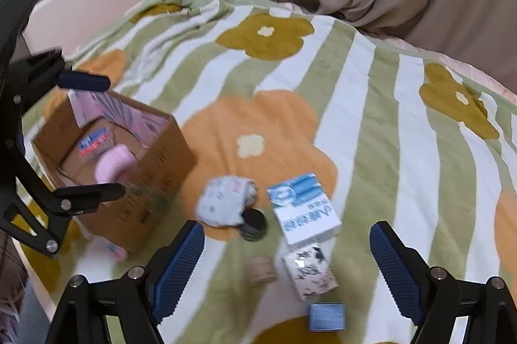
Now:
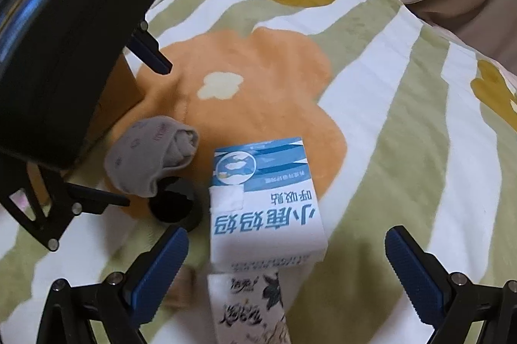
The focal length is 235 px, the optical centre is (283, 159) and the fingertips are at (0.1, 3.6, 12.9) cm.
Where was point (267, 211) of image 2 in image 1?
[308, 213]
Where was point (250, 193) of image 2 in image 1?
[297, 207]
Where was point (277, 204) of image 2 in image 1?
[312, 209]
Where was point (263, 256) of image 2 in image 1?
[311, 236]
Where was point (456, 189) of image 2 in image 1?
[407, 178]
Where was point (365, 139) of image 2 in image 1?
[347, 162]
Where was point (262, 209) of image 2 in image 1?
[305, 213]
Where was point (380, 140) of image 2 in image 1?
[356, 161]
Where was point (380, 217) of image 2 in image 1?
[364, 205]
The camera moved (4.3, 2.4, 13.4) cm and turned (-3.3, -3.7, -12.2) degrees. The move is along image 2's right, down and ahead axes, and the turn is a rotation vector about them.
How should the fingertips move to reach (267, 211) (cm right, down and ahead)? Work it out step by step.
Same point in image 1: (308, 213)
Lens distortion: small
Corrected for the turn = (308, 213) rotated by (3.3, 3.7, 12.2) degrees = (312, 205)
Parallax in x = 312 - 267 = 45 px
Pixels from centre = 312 - 283 = 29 px
Depth = (focal length * move right - pixels from centre * move ahead) / parallax = (235 * 4.3 - 29 * 13.4) / 45 = (1010.5 - 388.6) / 45 = 621.9 / 45 = 13.8 cm
Right of the camera = (x - centre x) * depth / focal length = (267 - 283) * 13.8 / 235 = -0.9 cm
Down from the camera = (y - centre y) * depth / focal length = (211 - 159) * 13.8 / 235 = 3.1 cm
Offset = (right, down, depth) - fingertips = (-0.9, 3.1, 13.8) - (0.1, 3.6, 12.9) = (-1.0, -0.5, 0.9) cm
Would the fingertips close on that exact spot? maybe
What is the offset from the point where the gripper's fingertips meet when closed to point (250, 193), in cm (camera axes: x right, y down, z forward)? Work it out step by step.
Same point in image 1: (297, 207)
Lens distortion: small
Corrected for the turn = (297, 207) rotated by (3.3, 3.7, 12.2) degrees = (303, 197)
Parallax in x = 303 - 250 = 53 px
Pixels from centre = 303 - 283 = 20 px
Depth = (focal length * move right - pixels from centre * move ahead) / parallax = (235 * 4.3 - 20 * 13.4) / 53 = (1010.5 - 268) / 53 = 742.5 / 53 = 14.0 cm
Right of the camera = (x - centre x) * depth / focal length = (250 - 283) * 14.0 / 235 = -2.0 cm
Down from the camera = (y - centre y) * depth / focal length = (193 - 159) * 14.0 / 235 = 2.0 cm
Offset = (right, down, depth) - fingertips = (-2.0, 2.0, 14.0) - (0.1, 3.6, 12.9) = (-2.1, -1.6, 1.1) cm
Would the fingertips close on that exact spot? maybe
